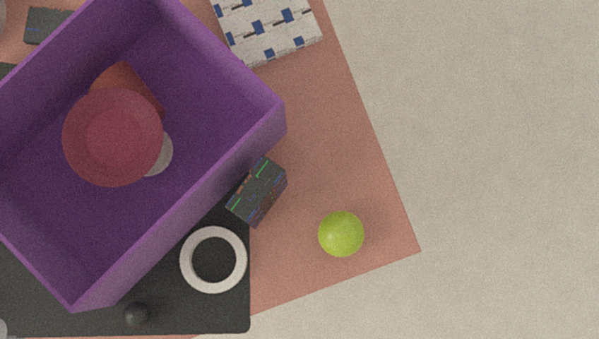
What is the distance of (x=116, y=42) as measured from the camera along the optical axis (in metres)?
1.166

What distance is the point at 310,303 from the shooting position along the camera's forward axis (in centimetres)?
188.9

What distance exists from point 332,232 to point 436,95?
0.958 metres

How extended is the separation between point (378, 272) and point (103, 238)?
35.88 inches

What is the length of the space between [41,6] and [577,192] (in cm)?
142.1

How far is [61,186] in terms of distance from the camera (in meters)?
1.188

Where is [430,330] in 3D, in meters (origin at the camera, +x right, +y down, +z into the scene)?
(0.343, 0.420, 1.879)

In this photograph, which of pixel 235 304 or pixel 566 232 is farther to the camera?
pixel 566 232

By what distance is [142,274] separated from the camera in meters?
1.150

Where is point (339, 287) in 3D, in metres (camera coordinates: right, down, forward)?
(0.105, 0.312, 1.894)

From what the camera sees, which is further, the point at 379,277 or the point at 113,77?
the point at 379,277

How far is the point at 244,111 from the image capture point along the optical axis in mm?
1205

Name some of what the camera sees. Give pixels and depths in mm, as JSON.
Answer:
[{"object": "plate", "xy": [112, 137], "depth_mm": 1104}]

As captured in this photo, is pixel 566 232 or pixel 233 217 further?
pixel 566 232

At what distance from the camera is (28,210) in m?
1.183

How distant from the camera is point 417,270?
74.80 inches

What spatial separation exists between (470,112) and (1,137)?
1264mm

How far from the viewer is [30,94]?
3.516 ft
